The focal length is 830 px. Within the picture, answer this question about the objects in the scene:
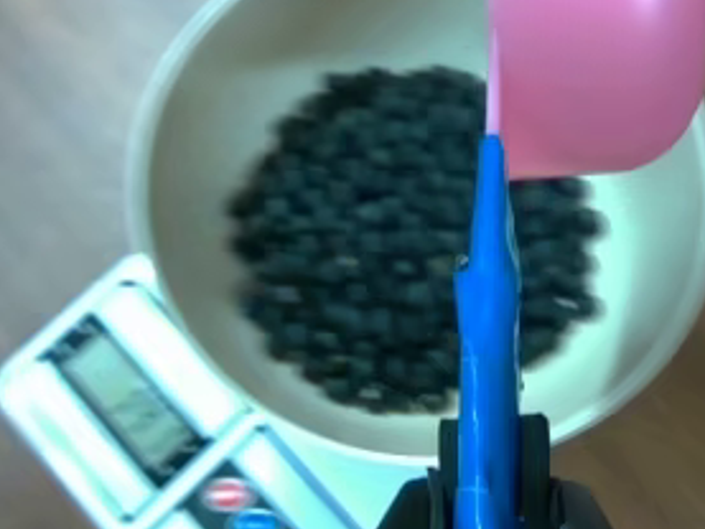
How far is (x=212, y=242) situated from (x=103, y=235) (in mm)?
94

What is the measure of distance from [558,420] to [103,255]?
202mm

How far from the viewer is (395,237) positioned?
27.6cm

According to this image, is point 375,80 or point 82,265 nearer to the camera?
point 375,80

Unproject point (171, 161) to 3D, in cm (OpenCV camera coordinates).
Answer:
(-5.2, -3.1, 25.6)

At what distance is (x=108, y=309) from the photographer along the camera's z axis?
318mm

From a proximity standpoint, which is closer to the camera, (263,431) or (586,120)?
(586,120)

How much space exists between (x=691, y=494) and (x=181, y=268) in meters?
0.202

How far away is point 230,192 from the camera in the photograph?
0.285m

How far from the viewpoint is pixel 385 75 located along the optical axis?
0.300m

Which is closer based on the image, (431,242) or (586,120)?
(586,120)

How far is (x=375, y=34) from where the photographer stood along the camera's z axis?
0.294 m

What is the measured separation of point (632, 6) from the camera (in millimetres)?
116

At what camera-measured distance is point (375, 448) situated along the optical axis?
8.54 inches

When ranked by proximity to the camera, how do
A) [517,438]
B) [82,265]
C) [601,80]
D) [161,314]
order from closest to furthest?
[517,438] < [601,80] < [161,314] < [82,265]

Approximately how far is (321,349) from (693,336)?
0.500 ft

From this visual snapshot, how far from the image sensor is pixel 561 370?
0.890 feet

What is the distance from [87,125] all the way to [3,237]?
5.5 cm

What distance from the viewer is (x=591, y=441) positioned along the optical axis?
309 mm

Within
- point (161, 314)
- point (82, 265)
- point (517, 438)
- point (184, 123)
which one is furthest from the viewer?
point (82, 265)

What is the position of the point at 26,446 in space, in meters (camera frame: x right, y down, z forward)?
(-0.115, 0.065, 0.328)

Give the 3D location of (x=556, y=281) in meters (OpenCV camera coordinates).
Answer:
(0.071, 0.006, 0.282)

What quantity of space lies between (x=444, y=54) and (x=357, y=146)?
0.050m
